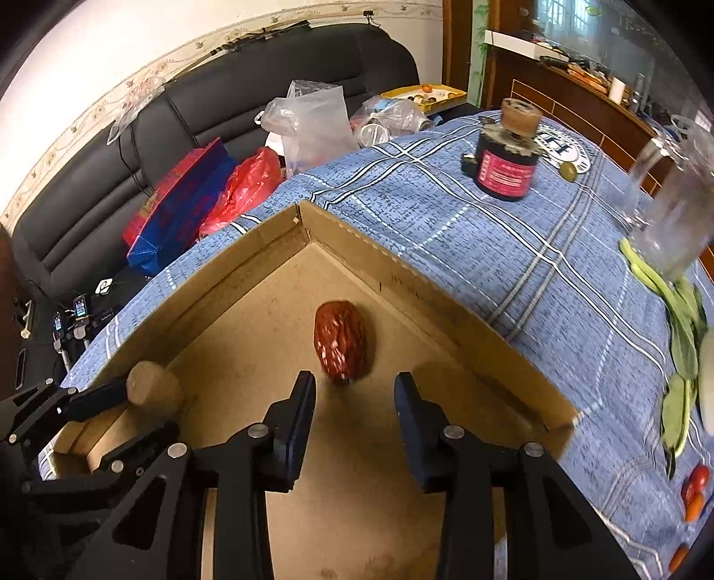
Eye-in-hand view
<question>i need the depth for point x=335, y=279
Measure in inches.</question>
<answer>6.9 inches.</answer>
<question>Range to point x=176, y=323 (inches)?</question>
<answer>6.0 inches.</answer>
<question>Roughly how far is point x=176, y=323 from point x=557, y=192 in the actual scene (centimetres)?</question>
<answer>35.3 centimetres.</answer>
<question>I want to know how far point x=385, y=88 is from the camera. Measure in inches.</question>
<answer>30.4 inches.</answer>
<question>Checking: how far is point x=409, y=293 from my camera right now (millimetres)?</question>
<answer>138 millimetres.</answer>
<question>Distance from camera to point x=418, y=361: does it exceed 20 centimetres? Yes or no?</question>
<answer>No.</answer>
